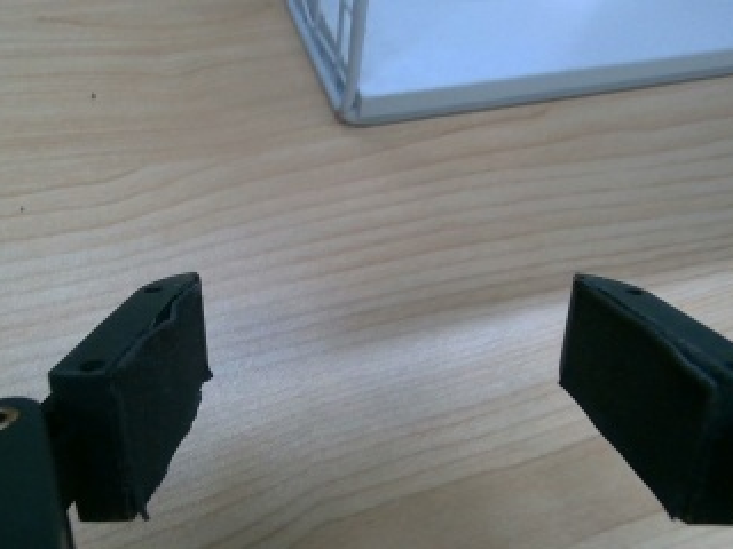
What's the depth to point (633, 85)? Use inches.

approximately 8.5 in

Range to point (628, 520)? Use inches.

approximately 4.9 in

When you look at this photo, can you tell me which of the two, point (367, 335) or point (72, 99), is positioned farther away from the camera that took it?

point (72, 99)

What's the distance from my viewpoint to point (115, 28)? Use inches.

approximately 7.9 in

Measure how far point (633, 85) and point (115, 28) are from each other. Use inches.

approximately 8.6 in

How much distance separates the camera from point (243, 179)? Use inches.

approximately 6.5 in

